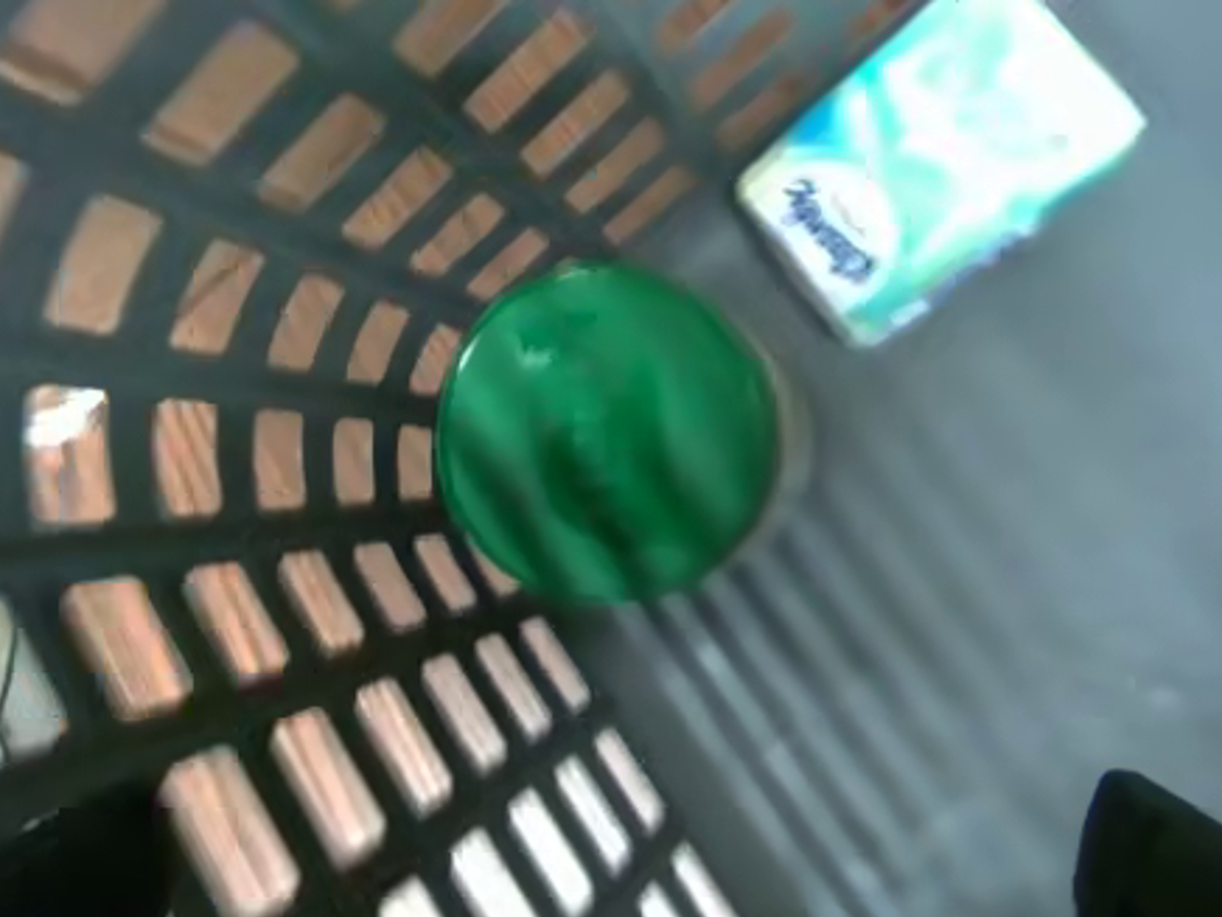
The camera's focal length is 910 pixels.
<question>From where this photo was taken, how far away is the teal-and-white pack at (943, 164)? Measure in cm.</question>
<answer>20.4 centimeters</answer>
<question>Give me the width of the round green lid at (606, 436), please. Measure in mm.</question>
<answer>68 millimeters</answer>
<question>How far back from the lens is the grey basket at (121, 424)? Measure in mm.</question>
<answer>155 millimeters</answer>
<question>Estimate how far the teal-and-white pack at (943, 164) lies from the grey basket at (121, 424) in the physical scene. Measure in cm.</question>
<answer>17.8 centimeters</answer>
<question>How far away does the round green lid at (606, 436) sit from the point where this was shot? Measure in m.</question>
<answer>0.172 meters</answer>
